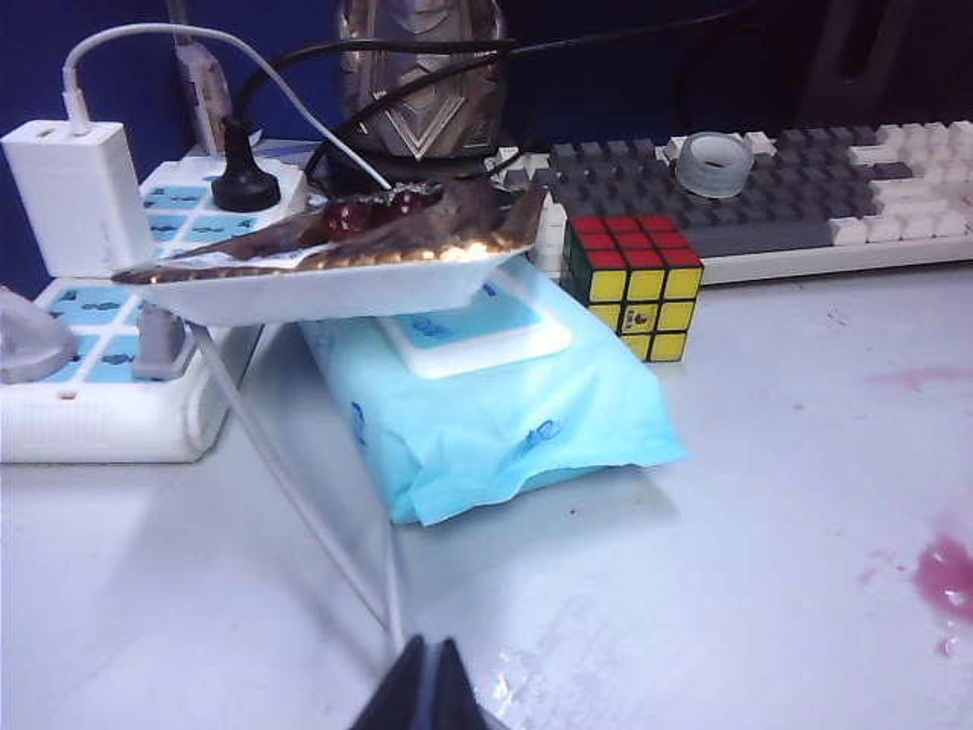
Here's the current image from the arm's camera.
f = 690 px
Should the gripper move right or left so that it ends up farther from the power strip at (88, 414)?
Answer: Right
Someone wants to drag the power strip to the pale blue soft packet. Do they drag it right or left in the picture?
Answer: Right
